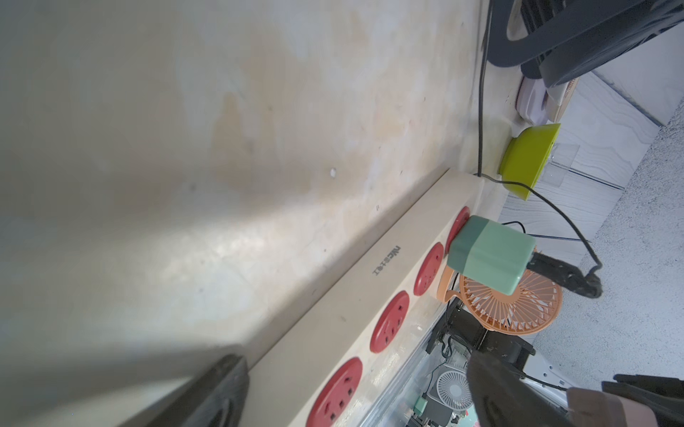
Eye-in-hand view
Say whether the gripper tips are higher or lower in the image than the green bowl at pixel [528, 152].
lower

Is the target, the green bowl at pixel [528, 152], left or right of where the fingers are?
right

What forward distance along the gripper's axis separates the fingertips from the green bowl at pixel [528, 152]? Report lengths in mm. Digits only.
284

